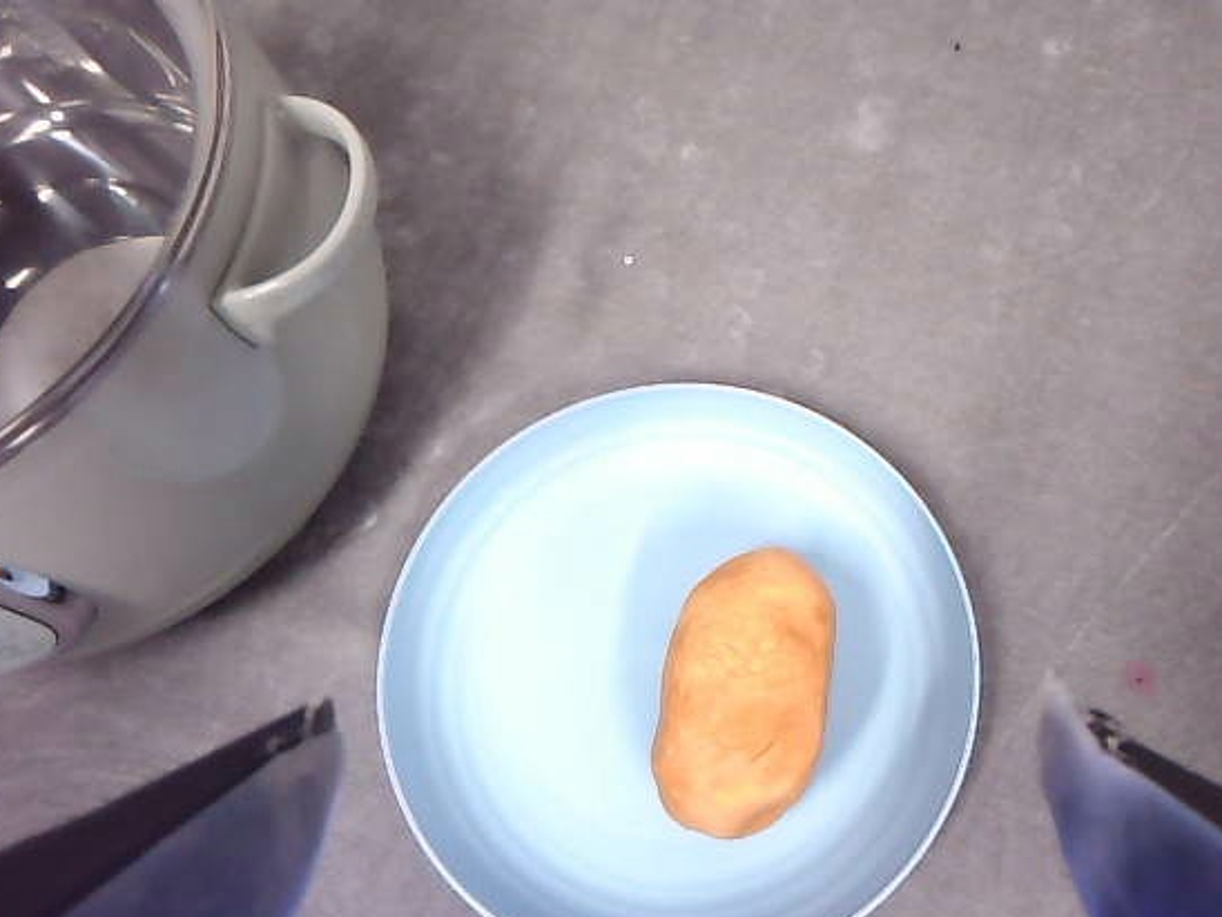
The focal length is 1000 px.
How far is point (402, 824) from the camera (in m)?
0.35
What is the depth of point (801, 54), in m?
0.44
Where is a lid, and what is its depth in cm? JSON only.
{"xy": [92, 94], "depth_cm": 37.0}
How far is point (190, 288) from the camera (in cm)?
27.2
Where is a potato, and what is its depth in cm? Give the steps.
Location: (752, 645)
Edge pixels: (723, 835), (767, 550)
Size in the image = √((767 - 723)² + (835 - 550)²) = 288 px
Actual size ≈ 8.7 cm
Distance from the camera = focal length × actual size / size in the image = 1000 × 8.7 / 288 = 30.2 cm
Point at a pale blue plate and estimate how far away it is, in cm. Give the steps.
Location: (549, 578)
Edge pixels: (377, 682), (977, 682)
Size in the image = 977 - 377 = 600 px
Actual size ≈ 19.8 cm
Distance from the camera = focal length × actual size / size in the image = 1000 × 19.8 / 600 = 33.0 cm
